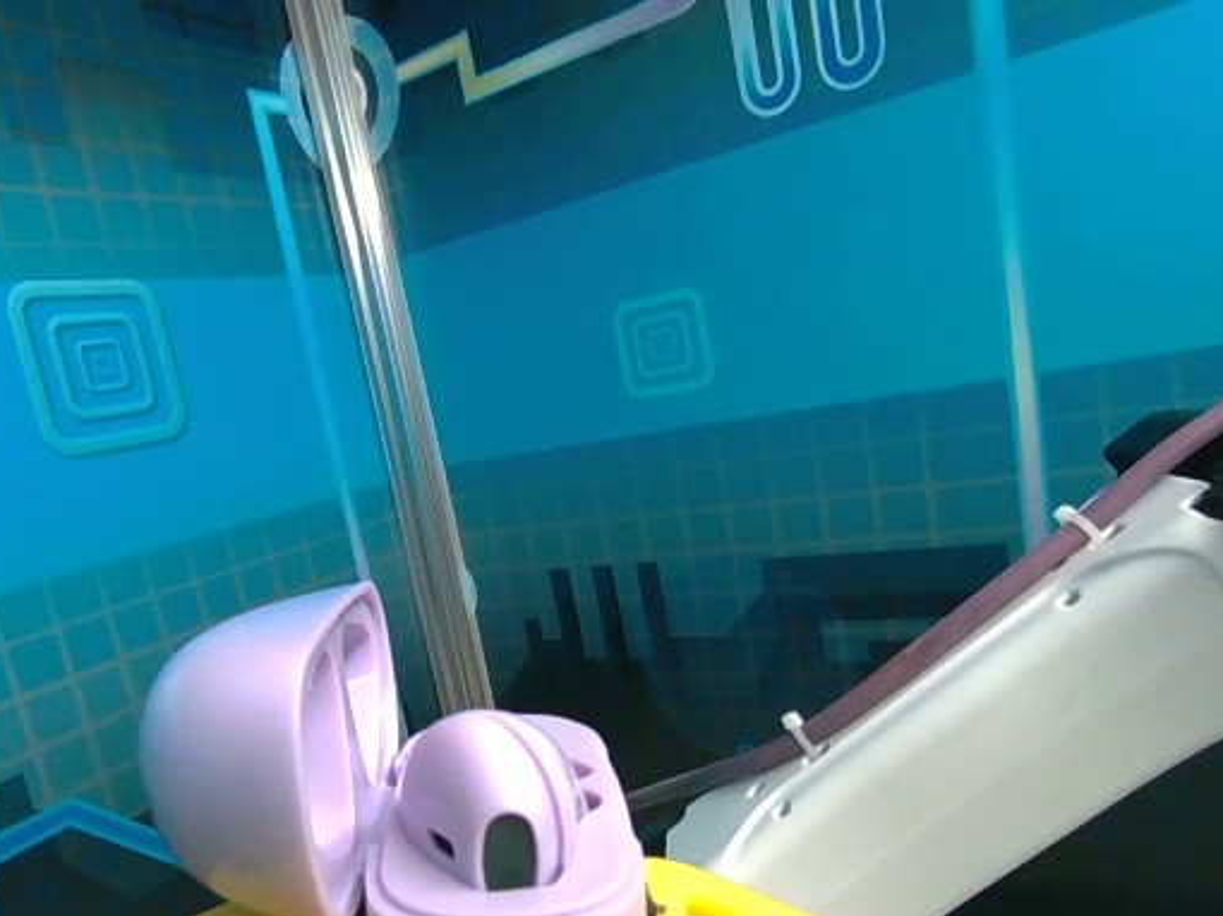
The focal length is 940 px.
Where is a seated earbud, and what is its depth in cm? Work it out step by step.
Position in the image: (490, 804)
Edges: (473, 885), (505, 715)
Apparent size = √((505 − 473)² + (885 − 715)²) = 173 px
Real size ≈ 1.4 cm
Depth = focal length × real size ÷ apparent size = 940 × 1.4 ÷ 173 = 7.6 cm
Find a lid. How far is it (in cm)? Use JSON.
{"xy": [272, 713], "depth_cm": 7.2}
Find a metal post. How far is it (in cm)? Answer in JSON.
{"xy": [324, 53], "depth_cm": 78.9}
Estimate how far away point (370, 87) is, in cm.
81.0
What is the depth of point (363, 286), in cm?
83.2
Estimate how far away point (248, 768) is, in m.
0.071
